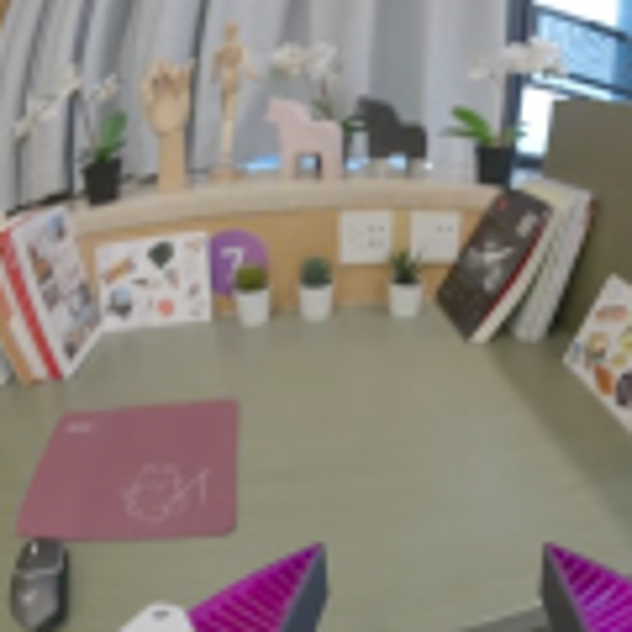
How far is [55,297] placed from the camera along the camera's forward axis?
2.114ft

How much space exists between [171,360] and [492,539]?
20.19 inches

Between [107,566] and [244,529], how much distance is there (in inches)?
5.60

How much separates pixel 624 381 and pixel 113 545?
2.029ft

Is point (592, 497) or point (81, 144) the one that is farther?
point (81, 144)

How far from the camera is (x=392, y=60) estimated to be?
3.331ft

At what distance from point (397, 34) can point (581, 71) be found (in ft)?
2.187

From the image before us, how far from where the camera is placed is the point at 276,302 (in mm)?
816

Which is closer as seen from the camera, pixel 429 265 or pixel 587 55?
pixel 429 265

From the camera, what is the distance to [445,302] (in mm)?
792

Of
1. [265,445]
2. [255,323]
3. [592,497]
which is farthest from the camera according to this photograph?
[255,323]

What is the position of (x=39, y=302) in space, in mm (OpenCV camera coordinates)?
(-425, -34, 598)

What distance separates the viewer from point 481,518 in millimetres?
370

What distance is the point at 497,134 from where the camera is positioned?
0.766m

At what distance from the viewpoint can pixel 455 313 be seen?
0.745 m

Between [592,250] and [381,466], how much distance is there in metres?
0.462

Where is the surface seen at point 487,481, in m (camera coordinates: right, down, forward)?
(0.165, 0.164, 0.411)

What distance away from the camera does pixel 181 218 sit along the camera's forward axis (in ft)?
2.474

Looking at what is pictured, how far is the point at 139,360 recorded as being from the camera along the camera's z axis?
0.680 m

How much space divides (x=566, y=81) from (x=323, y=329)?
1.139 metres

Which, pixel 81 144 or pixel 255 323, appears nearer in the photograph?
pixel 255 323

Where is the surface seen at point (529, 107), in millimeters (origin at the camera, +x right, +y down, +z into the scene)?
(605, -662, 1202)

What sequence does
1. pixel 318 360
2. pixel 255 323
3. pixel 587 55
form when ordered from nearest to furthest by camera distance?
pixel 318 360, pixel 255 323, pixel 587 55
